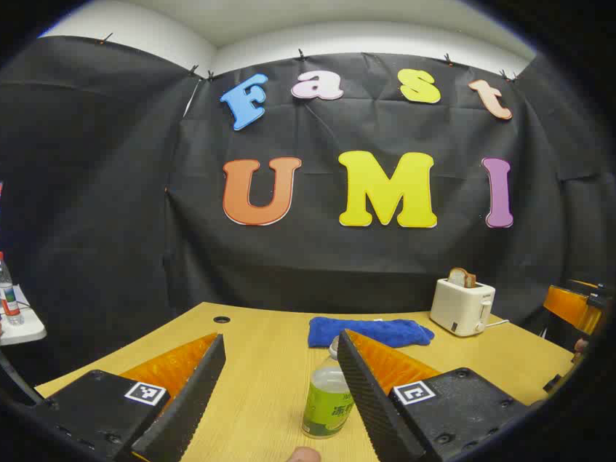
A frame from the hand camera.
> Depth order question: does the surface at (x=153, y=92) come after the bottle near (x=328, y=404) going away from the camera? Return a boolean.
true
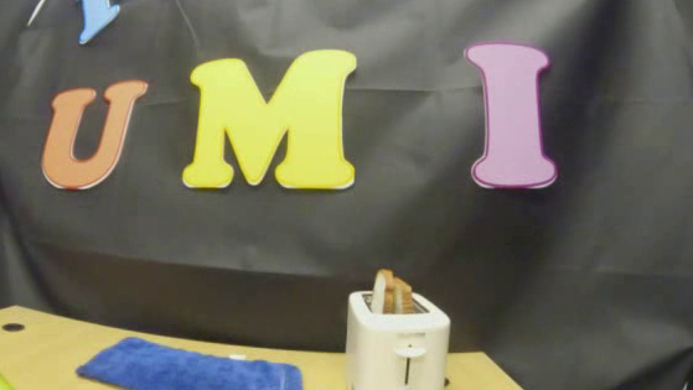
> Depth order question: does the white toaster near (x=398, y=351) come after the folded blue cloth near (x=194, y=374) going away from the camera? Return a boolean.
false
